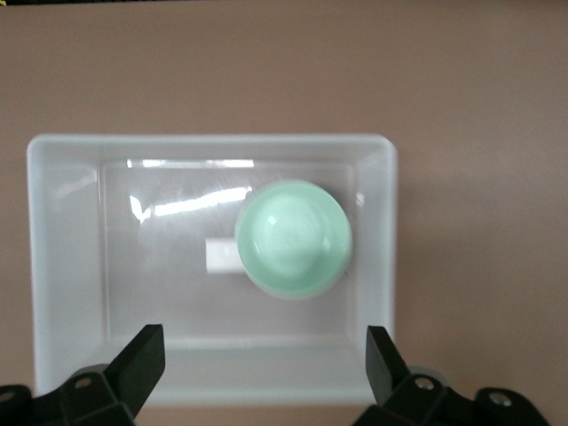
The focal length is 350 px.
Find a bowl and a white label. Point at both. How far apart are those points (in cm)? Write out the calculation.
Bowl: pixel (294, 238), depth ≈ 39.8 cm
White label: pixel (220, 256), depth ≈ 40.1 cm
Offset across the image ≈ 8.8 cm
Depth offset = 40.1 - 39.8 = 0.3 cm
Total distance = sqrt(offset across the image^2 + depth offset^2) = sqrt(8.8^2 + 0.3^2) = 8.8 cm
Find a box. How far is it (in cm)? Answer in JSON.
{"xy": [53, 266], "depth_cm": 32.2}
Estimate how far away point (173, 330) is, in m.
0.404
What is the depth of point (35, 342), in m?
0.308
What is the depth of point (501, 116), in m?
0.401
